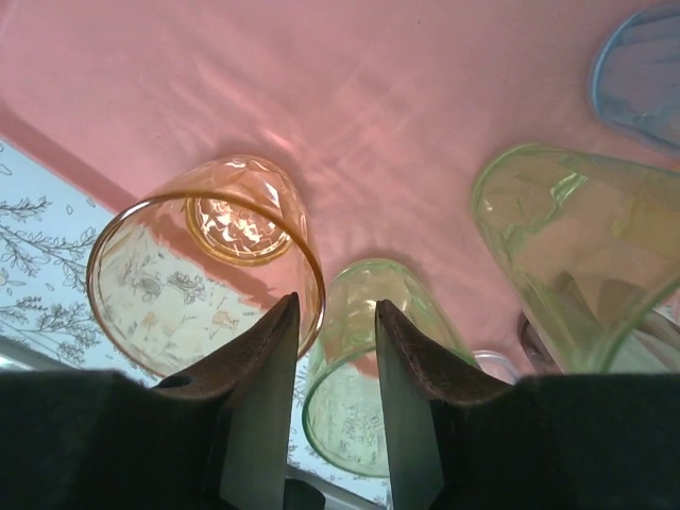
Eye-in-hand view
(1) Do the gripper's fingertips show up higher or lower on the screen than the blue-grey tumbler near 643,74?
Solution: lower
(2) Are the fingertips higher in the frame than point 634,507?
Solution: yes
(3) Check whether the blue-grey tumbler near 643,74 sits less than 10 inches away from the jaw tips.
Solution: yes
